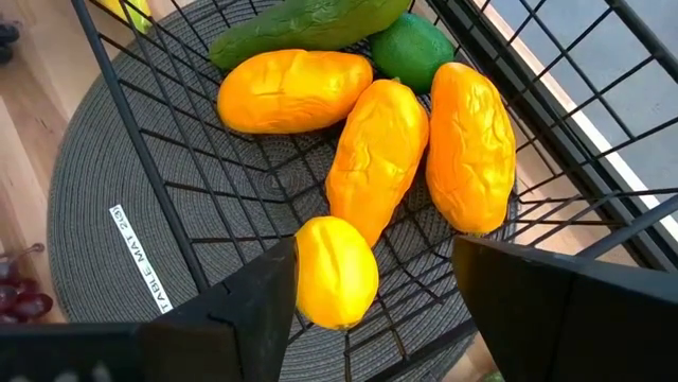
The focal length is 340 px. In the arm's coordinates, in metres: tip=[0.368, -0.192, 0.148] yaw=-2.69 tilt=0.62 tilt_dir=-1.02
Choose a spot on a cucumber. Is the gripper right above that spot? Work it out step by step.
Cucumber: at (307, 24)
Where the gripper would land: (374, 264)
Gap right in the picture ≈ -0.044 m
Gap up in the picture ≈ 0.164 m
Picture right, in the arm's axes = (cos(yaw), sin(yaw)) = (cos(-2.69), sin(-2.69)) = (-0.900, -0.436)
Picture up, in the arm's axes = (-sin(yaw), cos(yaw)) = (0.436, -0.900)
Move = gap right × picture right + gap up × picture up = -0.044 × (-0.900, -0.436) + 0.164 × (0.436, -0.900) = (0.111, -0.128) m
New position = tip + move = (0.368, -0.192) + (0.111, -0.128) = (0.479, -0.320) m
Length of the move = √(0.111² + (-0.128)²) = 0.169 m
Lined up (within 0.02 m)? 0.169 ≥ 0.02, so no
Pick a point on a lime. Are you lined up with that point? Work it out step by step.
Lime: at (412, 48)
Where the gripper would land: (374, 264)
Gap right in the picture ≈ 0.029 m
Gap up in the picture ≈ 0.149 m
Picture right, in the arm's axes = (cos(yaw), sin(yaw)) = (cos(-2.69), sin(-2.69)) = (-0.900, -0.436)
Picture up, in the arm's axes = (-sin(yaw), cos(yaw)) = (0.436, -0.900)
Move = gap right × picture right + gap up × picture up = 0.029 × (-0.900, -0.436) + 0.149 × (0.436, -0.900) = (0.039, -0.147) m
New position = tip + move = (0.368, -0.192) + (0.039, -0.147) = (0.407, -0.339) m
Length of the move = √(0.039² + (-0.147)²) = 0.152 m
Lined up (within 0.02 m)? 0.152 ≥ 0.02, so no
